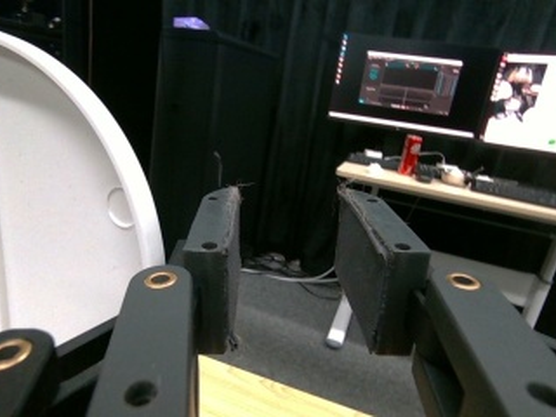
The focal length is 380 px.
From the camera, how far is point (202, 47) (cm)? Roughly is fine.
135 centimetres.
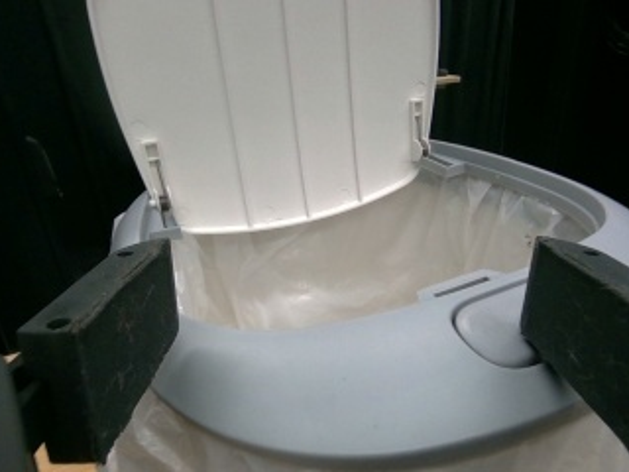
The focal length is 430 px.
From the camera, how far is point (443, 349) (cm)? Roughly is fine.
10 centimetres.
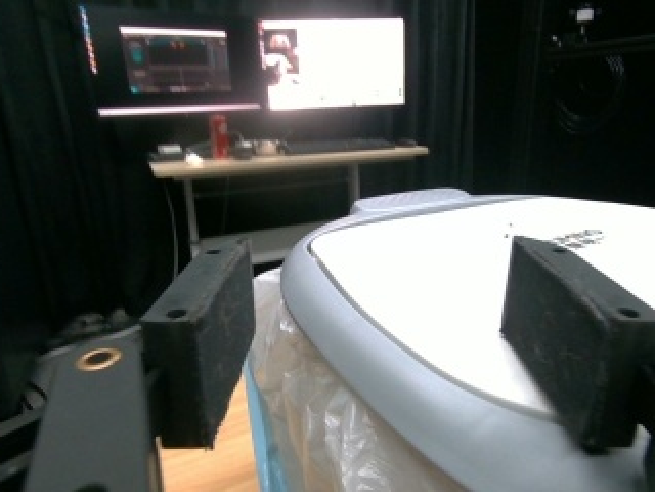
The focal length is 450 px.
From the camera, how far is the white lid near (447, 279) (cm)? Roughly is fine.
15 centimetres.
